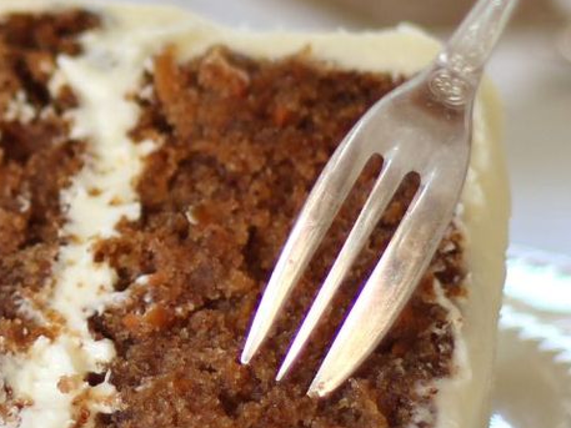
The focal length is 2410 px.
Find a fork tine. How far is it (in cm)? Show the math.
Pixel: (307, 236)
Edge pixels: (243, 361), (357, 129)
Apparent size = sqrt((357 - 243)^2 + (361 - 129)^2) = 258 px
Physical size: about 3.8 cm
Distance = focal length * physical size / apparent size = 2410 * 3.8 / 258 = 35.5 cm
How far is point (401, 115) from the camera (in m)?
0.362
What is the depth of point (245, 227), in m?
0.372
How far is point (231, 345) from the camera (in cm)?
35.4
